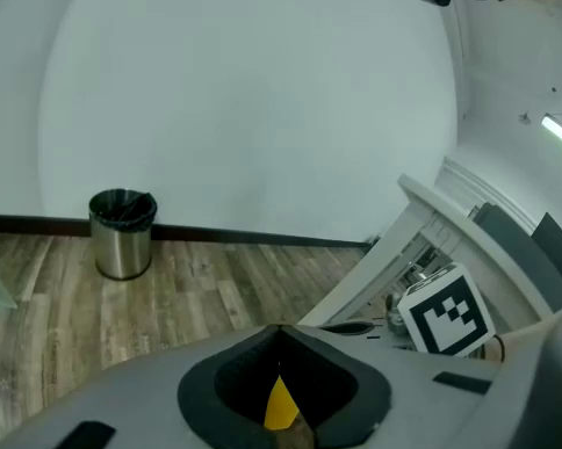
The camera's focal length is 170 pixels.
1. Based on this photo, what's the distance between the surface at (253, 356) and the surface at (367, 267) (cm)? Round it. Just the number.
36
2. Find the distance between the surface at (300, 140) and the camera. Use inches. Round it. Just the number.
36
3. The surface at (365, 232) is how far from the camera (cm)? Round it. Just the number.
216
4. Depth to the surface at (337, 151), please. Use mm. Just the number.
1106
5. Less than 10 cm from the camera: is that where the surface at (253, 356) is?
Yes.
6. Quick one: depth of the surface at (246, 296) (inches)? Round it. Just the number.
32
